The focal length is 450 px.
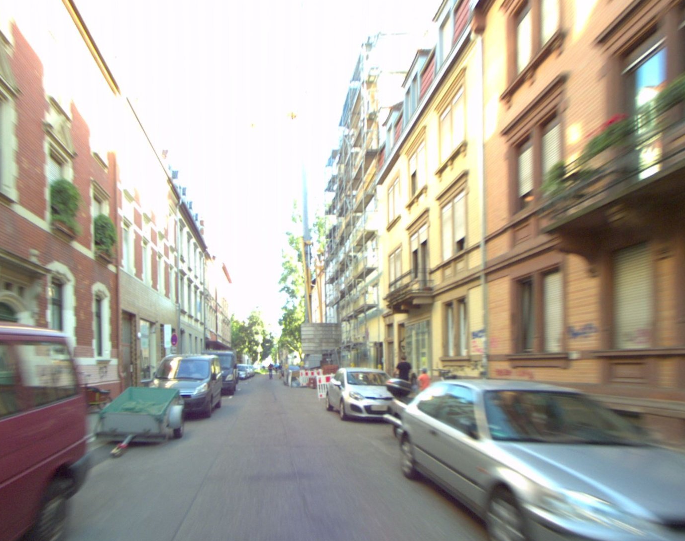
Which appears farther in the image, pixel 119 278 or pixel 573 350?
pixel 119 278

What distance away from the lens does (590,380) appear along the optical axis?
9.47m

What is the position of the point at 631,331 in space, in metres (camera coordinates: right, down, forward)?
(5.02, 1.19, 8.95)

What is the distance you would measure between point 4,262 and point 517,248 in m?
11.8

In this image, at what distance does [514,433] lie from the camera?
587 cm

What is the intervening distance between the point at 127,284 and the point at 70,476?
50.7 ft

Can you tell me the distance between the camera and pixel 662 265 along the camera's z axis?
8186mm

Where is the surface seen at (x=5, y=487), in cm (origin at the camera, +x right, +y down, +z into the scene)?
(-223, 140, 246)

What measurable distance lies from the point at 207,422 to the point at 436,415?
8.53 metres

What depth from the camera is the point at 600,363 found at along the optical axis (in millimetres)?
9136

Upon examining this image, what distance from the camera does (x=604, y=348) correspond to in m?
9.18

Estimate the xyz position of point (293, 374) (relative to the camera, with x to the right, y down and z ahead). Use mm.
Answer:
(-3691, 7532, 32244)

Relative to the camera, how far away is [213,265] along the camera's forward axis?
46.5 m

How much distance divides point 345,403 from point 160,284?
16384 mm

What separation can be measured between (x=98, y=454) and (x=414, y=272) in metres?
15.6

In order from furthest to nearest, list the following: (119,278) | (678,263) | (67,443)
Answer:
(119,278)
(678,263)
(67,443)

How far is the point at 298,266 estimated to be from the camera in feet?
253

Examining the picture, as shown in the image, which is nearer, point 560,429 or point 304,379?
point 560,429

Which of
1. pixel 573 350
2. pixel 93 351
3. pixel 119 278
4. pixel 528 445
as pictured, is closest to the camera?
pixel 528 445

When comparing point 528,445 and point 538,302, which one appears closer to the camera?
point 528,445

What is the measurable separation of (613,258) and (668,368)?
2328 millimetres

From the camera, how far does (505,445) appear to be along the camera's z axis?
18.8ft

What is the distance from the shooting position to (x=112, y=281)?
1589 cm
